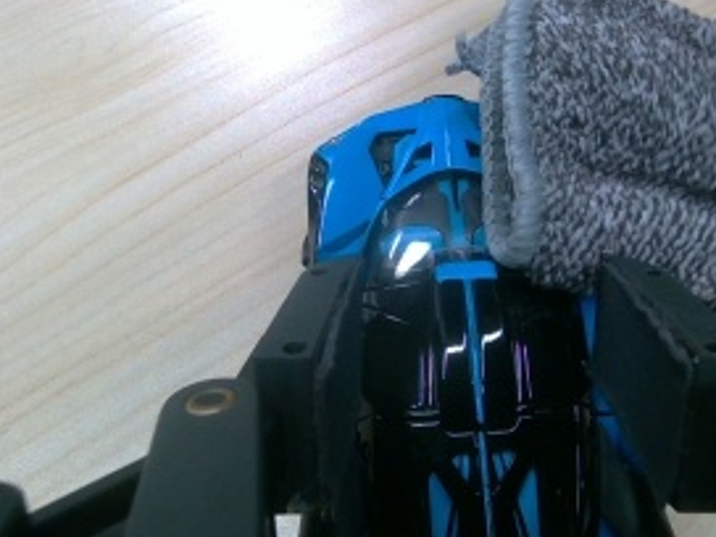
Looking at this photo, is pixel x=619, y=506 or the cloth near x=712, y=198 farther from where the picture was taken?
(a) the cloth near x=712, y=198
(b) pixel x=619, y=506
a
